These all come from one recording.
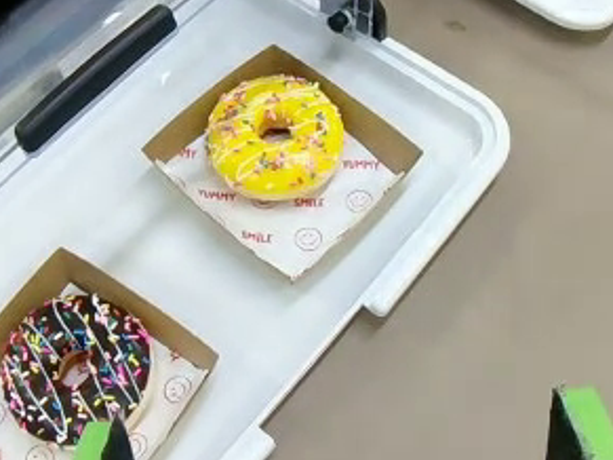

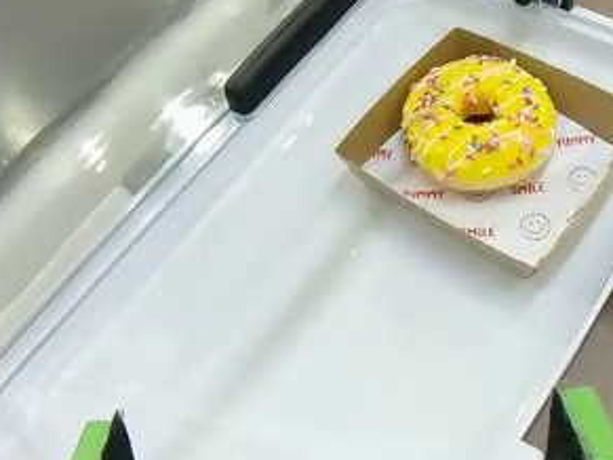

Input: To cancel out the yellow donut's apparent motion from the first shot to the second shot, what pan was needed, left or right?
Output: right
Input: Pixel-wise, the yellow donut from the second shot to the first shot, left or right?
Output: left
